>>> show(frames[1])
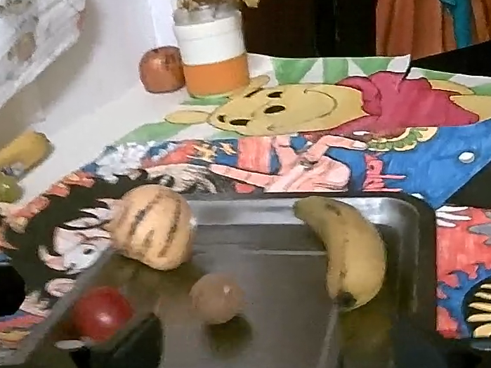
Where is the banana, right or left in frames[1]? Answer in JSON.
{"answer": "right"}
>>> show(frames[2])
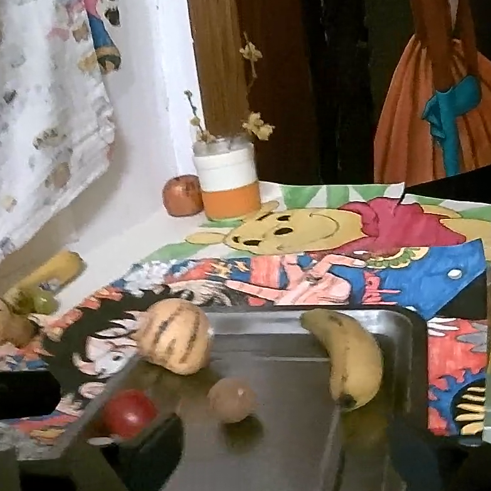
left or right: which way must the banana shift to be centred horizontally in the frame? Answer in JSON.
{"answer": "left"}
